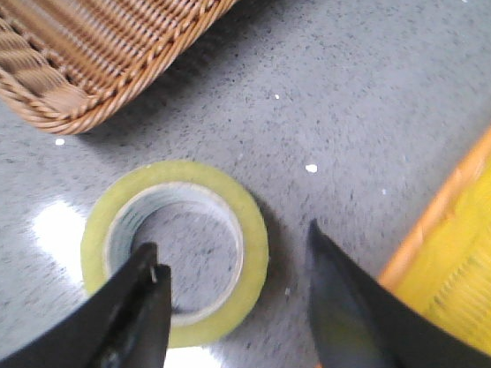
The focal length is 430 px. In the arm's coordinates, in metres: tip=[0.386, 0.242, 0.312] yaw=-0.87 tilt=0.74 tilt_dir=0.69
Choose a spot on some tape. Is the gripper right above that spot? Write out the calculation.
Tape: pixel (159, 184)
Going straight down, the gripper lands at: (233, 299)
Error right in the image ~ -0.043 m
Error up in the image ~ 0.067 m
Image right, in the arm's axes = (cos(yaw), sin(yaw)) = (cos(-0.87), sin(-0.87)) = (0.645, -0.764)
Image up, in the arm's axes = (-sin(yaw), cos(yaw)) = (0.764, 0.645)
Move = error right * image right + error up * image up = -0.043 * (0.645, -0.764) + 0.067 * (0.764, 0.645) = (0.023, 0.076) m
Target = tip + move = (0.386, 0.242) + (0.023, 0.076) = (0.409, 0.318) m
Distance to move = sqrt(0.023**2 + 0.076**2) = 0.079 m
Lined up (within 0.02 m)? 0.079 >= 0.02, so no
